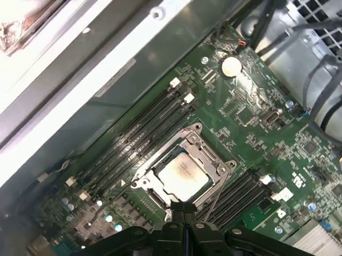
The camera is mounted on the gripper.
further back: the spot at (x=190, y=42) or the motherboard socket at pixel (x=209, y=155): The motherboard socket at pixel (x=209, y=155)
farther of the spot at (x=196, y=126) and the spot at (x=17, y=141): The spot at (x=196, y=126)
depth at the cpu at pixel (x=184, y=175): 226 millimeters
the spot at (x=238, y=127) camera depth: 229 millimeters
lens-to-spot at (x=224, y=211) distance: 235 millimeters
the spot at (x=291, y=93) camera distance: 236 millimeters
